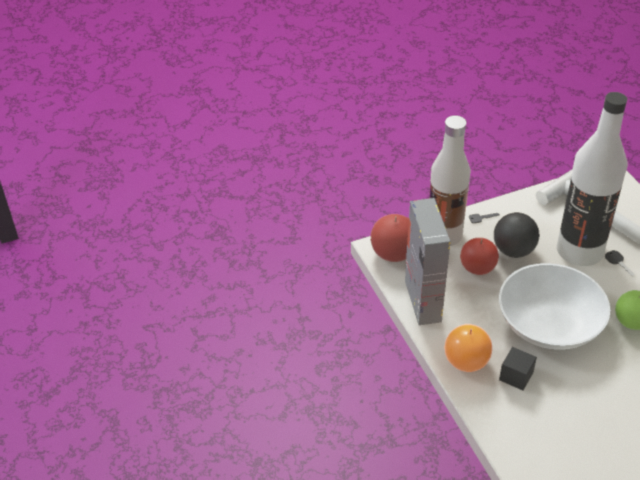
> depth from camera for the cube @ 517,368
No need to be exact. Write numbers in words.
Five feet.
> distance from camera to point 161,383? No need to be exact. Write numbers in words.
Seven feet.
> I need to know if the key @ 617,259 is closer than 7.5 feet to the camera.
Yes.
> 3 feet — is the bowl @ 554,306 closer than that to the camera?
No.
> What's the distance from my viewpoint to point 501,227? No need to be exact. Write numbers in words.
Five feet.
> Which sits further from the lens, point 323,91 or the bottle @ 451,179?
Point 323,91.
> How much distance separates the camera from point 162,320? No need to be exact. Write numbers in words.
Eight feet.
